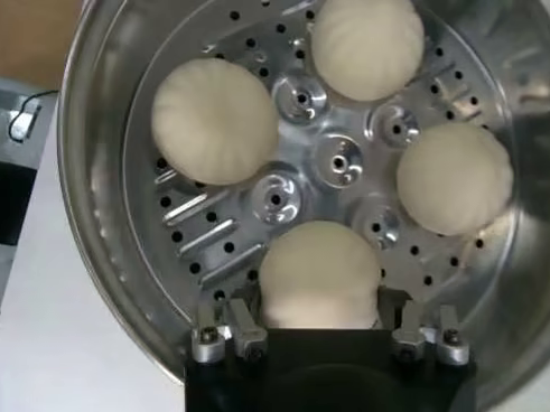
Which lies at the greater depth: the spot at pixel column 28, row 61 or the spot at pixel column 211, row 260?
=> Of the spot at pixel column 28, row 61 and the spot at pixel column 211, row 260, the camera is farther from the spot at pixel column 28, row 61.
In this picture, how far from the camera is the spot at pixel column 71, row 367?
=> The spot at pixel column 71, row 367 is at a depth of 354 mm.
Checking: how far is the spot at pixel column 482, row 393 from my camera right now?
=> Looking through the camera, the spot at pixel column 482, row 393 is about 204 mm away.
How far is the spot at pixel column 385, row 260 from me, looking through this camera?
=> The estimated depth of the spot at pixel column 385, row 260 from the camera is 255 mm.
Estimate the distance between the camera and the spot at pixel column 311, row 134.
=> The estimated depth of the spot at pixel column 311, row 134 from the camera is 245 mm.
